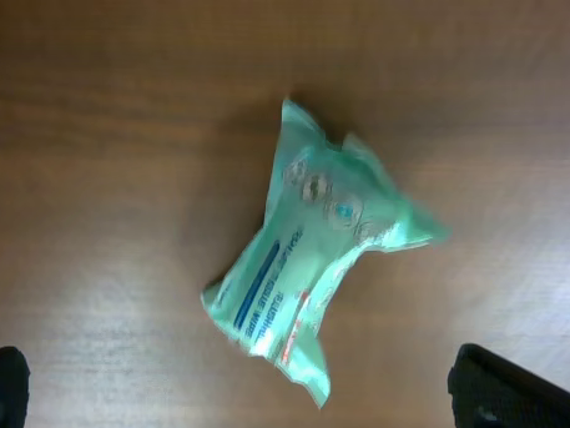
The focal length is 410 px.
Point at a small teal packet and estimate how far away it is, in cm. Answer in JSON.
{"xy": [341, 214], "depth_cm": 15.3}
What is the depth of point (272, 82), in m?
0.180
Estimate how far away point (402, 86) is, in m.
0.176
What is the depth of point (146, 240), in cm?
21.8
